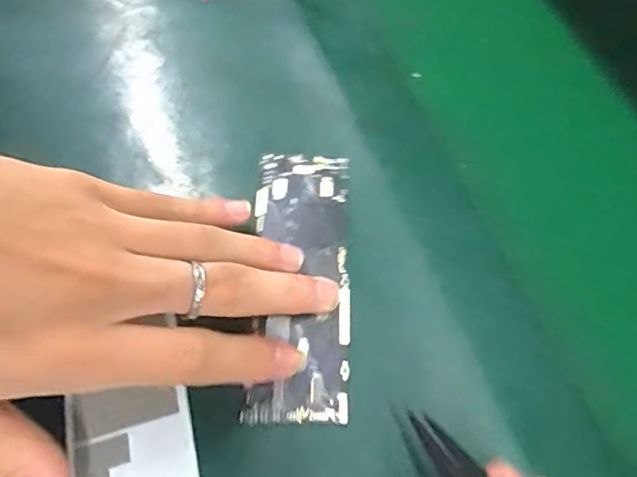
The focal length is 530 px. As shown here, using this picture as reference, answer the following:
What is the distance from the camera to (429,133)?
0.295 metres

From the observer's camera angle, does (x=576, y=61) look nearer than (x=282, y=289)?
No

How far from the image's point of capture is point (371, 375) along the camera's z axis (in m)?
0.239

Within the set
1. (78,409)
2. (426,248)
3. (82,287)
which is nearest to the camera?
(82,287)

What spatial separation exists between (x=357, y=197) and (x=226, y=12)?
161 mm

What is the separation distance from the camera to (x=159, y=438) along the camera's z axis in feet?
0.754

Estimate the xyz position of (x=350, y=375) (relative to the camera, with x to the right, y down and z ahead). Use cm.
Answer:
(1.5, 5.7, 23.9)

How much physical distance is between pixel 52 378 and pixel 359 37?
23.4cm

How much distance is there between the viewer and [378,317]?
24.8cm

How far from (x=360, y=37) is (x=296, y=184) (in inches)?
4.22

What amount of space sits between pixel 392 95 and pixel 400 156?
4.2 cm

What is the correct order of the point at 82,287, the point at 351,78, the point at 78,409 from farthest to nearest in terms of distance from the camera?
1. the point at 351,78
2. the point at 78,409
3. the point at 82,287

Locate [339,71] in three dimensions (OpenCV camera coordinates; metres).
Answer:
(0.013, -0.099, 0.298)

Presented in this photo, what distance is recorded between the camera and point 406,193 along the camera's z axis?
27.5 cm

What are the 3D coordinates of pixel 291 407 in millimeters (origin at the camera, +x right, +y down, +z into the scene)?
(-10, 67, 235)

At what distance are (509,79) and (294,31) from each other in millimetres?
136

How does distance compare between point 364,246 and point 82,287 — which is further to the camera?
point 364,246

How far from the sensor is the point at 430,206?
0.894 feet

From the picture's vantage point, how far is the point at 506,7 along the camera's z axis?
1.087 feet

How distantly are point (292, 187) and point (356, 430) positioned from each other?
0.374ft

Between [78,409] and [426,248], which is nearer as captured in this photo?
[78,409]

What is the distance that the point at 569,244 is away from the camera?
27.3 centimetres

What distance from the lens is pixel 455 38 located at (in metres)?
0.316
